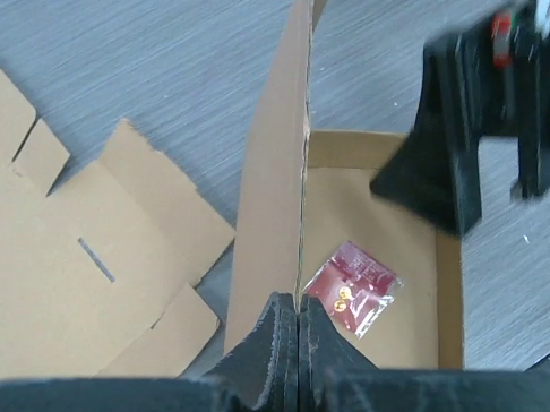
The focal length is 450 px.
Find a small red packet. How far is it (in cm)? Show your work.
Position in the image: (354, 286)
Opposite edges: (325, 264), (382, 312)
Span in pixels = √((382 - 325)² + (312 - 264)²) = 75 px
Physical span ≈ 7.0 cm
Distance = focal length · physical span / span in pixels = 450 · 7.0 / 75 = 42.0 cm
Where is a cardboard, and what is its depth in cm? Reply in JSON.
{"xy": [68, 283], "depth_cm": 42.8}
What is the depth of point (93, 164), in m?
0.462
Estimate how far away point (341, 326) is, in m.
0.412
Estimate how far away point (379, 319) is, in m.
0.413
